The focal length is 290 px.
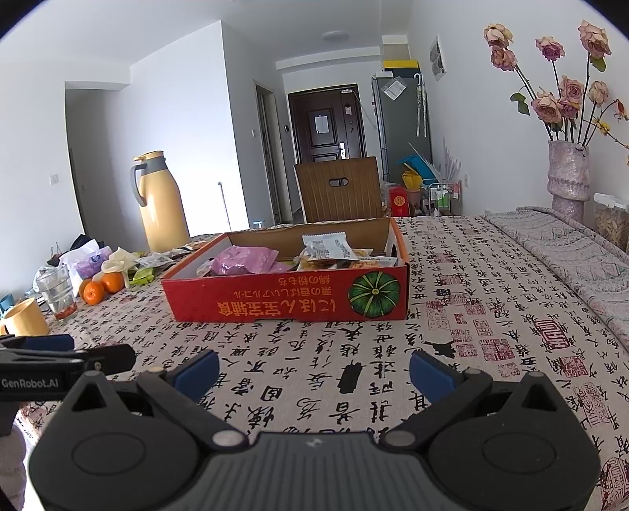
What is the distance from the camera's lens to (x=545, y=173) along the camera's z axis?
768mm

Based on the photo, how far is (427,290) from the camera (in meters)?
0.388

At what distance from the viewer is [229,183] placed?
2.813 meters

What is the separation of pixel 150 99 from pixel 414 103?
9.656 feet

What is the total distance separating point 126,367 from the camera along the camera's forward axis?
0.156 meters

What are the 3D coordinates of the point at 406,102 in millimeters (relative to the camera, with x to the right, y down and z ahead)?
(955, -1908, 2538)

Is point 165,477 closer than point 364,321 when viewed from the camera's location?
Yes

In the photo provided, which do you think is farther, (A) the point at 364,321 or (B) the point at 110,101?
(B) the point at 110,101

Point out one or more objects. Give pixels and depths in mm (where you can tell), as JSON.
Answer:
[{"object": "yellow mug", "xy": [24, 318]}, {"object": "pink snack bag", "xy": [244, 261], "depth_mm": 397}, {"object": "shallow red cardboard box", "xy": [275, 303], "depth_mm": 348}]

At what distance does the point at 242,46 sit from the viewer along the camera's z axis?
2.581m

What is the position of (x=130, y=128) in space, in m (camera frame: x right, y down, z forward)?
(-2.230, -1.879, 2.638)

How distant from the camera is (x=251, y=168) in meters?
3.044

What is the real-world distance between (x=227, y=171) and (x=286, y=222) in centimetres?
151.5

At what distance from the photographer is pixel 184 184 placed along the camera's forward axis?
2872 mm

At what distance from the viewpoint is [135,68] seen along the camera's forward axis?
7.502 feet

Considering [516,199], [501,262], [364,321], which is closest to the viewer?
[364,321]

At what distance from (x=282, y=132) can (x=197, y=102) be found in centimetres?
175.2

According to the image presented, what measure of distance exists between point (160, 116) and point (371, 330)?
11.314 feet
